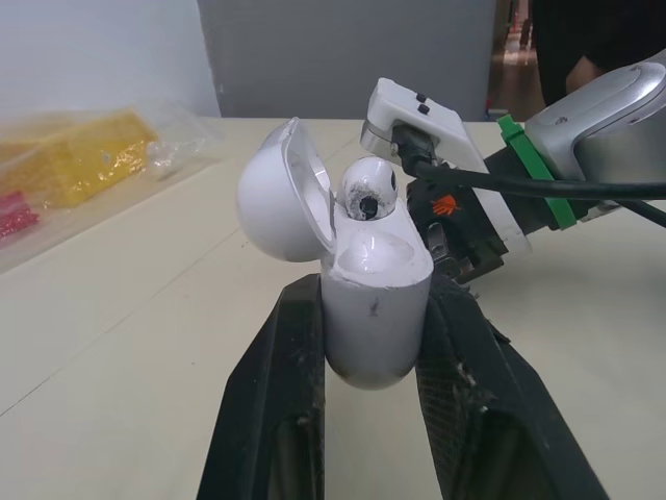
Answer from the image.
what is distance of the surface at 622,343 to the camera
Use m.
0.209 m
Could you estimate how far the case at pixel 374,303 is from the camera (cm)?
7.1 cm
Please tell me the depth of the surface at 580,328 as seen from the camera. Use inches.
8.5 in
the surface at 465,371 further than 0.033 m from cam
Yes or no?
yes
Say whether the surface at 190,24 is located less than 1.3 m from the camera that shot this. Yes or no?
yes
